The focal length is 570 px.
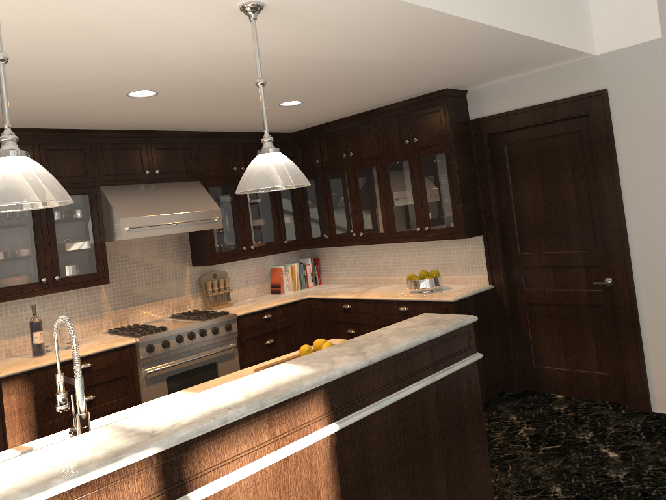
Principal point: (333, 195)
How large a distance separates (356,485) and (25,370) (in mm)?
2711

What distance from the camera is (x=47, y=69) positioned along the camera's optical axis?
9.72 feet

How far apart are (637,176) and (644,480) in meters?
1.97

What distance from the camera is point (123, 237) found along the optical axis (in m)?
4.44

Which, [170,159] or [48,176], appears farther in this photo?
[170,159]

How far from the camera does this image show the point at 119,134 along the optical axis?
4.82m

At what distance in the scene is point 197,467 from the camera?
1.74 metres

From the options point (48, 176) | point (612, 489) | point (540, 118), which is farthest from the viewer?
point (540, 118)

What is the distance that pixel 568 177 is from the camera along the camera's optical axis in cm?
450

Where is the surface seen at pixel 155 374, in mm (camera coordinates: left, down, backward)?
(1385, 1388, -4472)

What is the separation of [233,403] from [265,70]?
216cm

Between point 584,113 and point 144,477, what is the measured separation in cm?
386

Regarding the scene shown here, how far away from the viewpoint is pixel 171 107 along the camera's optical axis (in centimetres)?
419

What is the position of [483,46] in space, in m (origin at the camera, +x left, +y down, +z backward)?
(-0.93, -0.92, -3.56)

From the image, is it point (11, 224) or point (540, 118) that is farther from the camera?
point (540, 118)

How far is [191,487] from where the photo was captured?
1706mm

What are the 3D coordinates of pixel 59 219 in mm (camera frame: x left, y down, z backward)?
(2103, 180, -4416)

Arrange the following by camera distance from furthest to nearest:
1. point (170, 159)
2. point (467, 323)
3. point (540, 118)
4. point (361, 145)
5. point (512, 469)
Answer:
point (361, 145)
point (170, 159)
point (540, 118)
point (512, 469)
point (467, 323)

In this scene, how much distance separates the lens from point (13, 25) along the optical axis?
91.7 inches

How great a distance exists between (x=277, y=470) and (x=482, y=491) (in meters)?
1.33

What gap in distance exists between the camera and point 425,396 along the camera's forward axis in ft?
8.28

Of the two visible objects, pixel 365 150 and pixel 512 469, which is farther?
pixel 365 150

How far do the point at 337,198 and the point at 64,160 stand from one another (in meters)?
2.51
